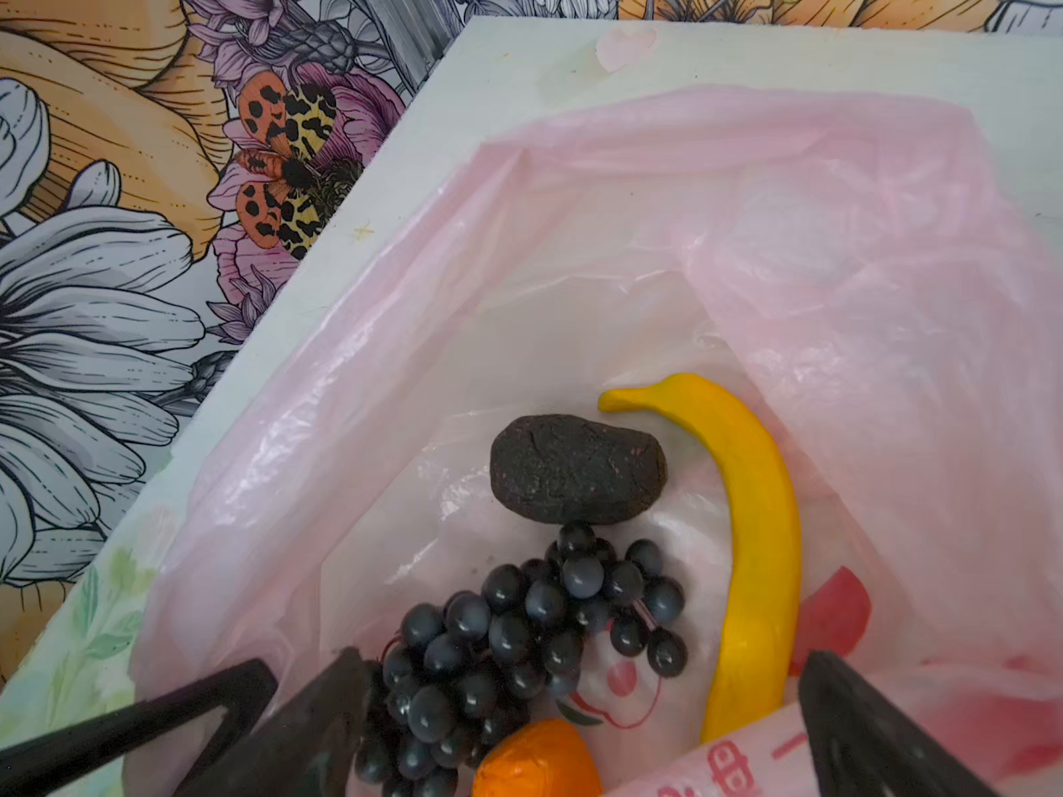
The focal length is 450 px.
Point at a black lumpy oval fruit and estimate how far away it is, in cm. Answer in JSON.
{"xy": [573, 469], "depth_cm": 20.7}
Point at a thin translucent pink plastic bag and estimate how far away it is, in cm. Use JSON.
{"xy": [790, 244], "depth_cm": 15.4}
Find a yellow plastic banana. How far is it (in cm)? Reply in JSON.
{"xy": [759, 629], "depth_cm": 18.1}
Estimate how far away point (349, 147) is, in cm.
46.7
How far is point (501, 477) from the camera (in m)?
0.215
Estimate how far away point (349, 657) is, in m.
0.091
